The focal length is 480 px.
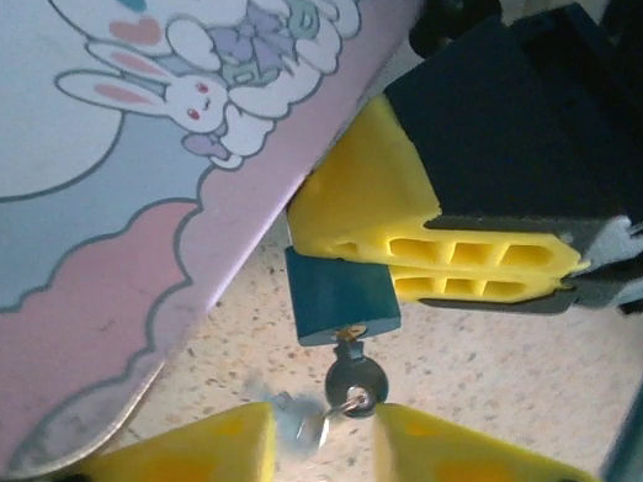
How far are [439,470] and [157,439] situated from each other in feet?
0.141

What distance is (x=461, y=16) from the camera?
16.1 cm

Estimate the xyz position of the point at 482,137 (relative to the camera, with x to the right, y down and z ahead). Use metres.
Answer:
(0.033, -0.021, 0.100)

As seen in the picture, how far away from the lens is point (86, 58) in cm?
7.8

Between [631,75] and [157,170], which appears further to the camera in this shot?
[631,75]

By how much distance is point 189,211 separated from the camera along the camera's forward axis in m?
0.081

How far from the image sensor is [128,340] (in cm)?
6.9

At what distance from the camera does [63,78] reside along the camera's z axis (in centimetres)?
7.6

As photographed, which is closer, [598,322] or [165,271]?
[165,271]

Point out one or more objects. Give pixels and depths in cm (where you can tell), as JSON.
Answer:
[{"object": "padlock", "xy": [340, 305], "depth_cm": 10.9}, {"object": "key", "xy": [350, 379], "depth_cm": 10.6}, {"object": "tin", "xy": [72, 205], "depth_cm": 7.2}, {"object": "small pale ring", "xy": [298, 424]}]

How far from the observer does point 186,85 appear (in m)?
0.086

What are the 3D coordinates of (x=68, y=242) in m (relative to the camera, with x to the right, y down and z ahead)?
(-0.037, 0.000, 0.070)

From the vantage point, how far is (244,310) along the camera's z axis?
0.167 metres

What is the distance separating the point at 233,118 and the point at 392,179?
1.36 inches

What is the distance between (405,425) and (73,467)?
0.050m

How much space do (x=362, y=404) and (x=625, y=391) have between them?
0.924ft

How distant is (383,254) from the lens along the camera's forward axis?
0.354ft

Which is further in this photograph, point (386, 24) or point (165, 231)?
point (386, 24)
